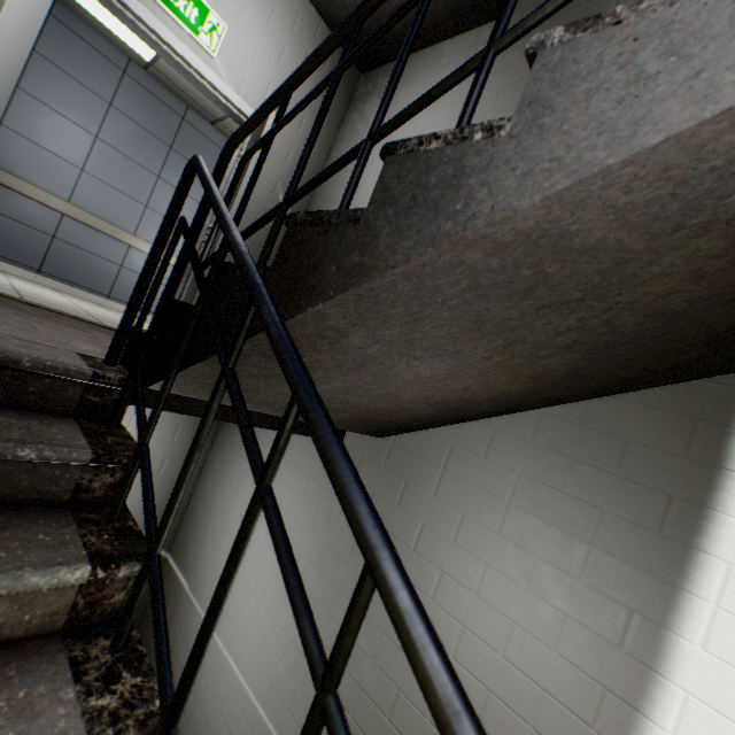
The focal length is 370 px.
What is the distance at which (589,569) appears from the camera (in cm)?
163

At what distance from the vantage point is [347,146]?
3.70 m

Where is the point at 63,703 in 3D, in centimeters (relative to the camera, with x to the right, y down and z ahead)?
(-62, 69, 75)

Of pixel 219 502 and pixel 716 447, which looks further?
pixel 219 502

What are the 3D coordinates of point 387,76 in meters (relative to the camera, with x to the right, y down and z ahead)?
(0.20, -2.85, 3.60)

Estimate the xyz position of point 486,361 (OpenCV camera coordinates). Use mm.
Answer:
(412, -22, 1274)

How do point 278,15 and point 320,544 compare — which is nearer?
point 320,544

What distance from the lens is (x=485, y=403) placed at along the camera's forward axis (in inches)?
70.7

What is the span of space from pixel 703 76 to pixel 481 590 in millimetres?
2057

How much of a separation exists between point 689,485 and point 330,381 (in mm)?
1528

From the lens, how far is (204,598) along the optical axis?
10.3 ft

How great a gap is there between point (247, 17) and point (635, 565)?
4492mm

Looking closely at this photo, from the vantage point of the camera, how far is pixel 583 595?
5.31 ft

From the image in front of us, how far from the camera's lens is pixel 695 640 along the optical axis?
138 centimetres

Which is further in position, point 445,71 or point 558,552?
point 445,71

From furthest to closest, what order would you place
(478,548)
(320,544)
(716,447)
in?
(320,544) > (478,548) > (716,447)

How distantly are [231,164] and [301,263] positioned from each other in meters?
2.89

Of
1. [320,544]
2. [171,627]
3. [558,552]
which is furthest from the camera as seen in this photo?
[171,627]

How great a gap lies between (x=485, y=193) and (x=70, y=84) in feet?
21.4

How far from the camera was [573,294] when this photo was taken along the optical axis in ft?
2.93

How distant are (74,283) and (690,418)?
672cm

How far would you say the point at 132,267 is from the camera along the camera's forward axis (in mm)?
5613

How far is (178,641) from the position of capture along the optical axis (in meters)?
3.21
